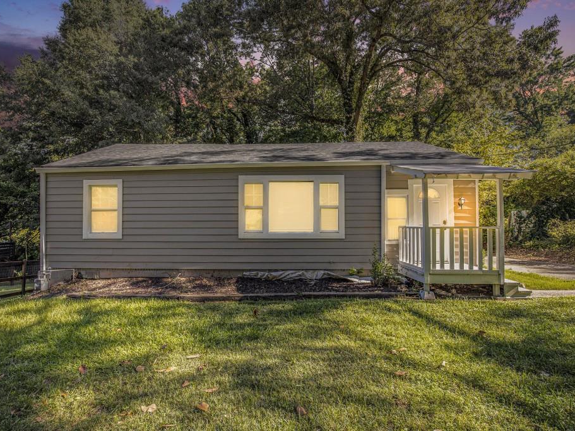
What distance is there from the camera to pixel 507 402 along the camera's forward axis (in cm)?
252

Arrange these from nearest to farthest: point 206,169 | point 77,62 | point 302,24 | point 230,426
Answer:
point 230,426
point 206,169
point 302,24
point 77,62

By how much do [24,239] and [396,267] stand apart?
619 inches

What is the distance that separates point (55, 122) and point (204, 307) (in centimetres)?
1349

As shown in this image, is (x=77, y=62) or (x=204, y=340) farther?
(x=77, y=62)

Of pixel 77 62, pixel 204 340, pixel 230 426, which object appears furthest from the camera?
pixel 77 62

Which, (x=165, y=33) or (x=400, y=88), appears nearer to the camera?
(x=165, y=33)

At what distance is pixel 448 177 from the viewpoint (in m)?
5.93

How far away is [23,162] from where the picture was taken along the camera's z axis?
1392cm

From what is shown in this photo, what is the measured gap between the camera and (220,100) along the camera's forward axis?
15691 millimetres

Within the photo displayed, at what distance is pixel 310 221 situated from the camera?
9255mm

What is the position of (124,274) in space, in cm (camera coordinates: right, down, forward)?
(-369, 134, 745)

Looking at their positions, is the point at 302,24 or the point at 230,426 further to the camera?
the point at 302,24

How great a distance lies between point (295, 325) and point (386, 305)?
167cm

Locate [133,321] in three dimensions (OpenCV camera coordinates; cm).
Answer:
(-203, 139, 435)

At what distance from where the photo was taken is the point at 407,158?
7356 millimetres

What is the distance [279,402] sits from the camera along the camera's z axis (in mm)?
2443

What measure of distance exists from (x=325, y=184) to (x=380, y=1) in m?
8.78

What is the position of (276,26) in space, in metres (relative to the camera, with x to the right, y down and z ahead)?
(-0.45, -7.69, 13.69)

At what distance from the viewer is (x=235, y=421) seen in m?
2.22

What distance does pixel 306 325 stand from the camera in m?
4.17

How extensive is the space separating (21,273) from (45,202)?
2275 millimetres

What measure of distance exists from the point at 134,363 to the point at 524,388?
3.30 m
